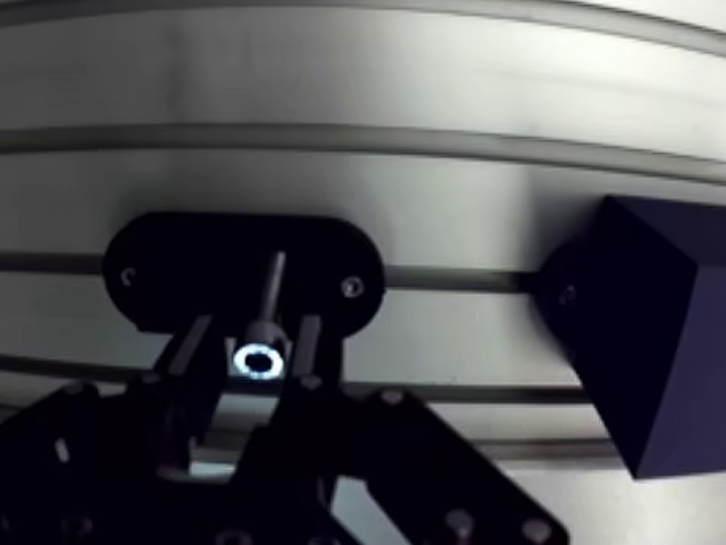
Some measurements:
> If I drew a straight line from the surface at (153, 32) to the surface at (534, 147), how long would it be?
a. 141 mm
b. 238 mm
a.
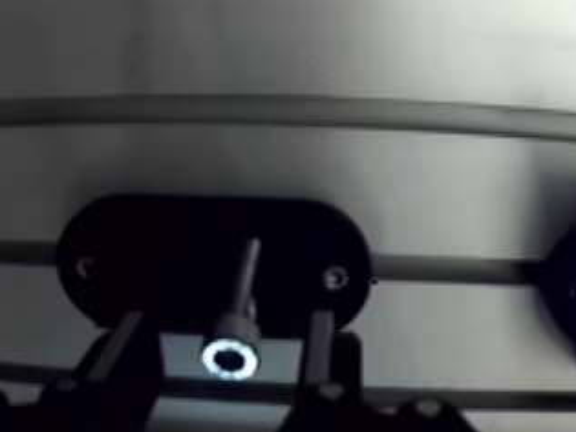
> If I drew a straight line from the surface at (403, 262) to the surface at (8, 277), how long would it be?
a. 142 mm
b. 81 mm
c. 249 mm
a.
